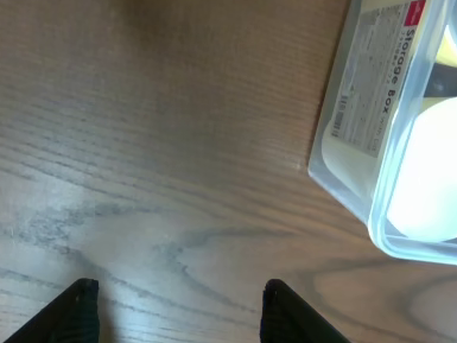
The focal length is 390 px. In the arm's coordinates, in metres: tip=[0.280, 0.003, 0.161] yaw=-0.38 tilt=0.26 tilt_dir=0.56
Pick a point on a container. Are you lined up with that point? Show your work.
Container: at (406, 69)
Where the gripper would land: (132, 153)
Gap right in the image ≈ 0.125 m
Gap up in the image ≈ 0.057 m
Image right, in the arm's axes = (cos(yaw), sin(yaw)) = (cos(-0.38), sin(-0.38)) = (0.929, -0.371)
Image up, in the arm's axes = (-sin(yaw), cos(yaw)) = (0.371, 0.929)
Move = gap right · image right + gap up · image up = 0.125 · (0.929, -0.371) + 0.057 · (0.371, 0.929) = (0.137, 0.007) m
New position = tip + move = (0.280, 0.003) + (0.137, 0.007) = (0.417, 0.010) m
Distance to move = √(0.137² + 0.007²) = 0.137 m
Lined up (within 0.02 m)? 0.137 ≥ 0.02, so no
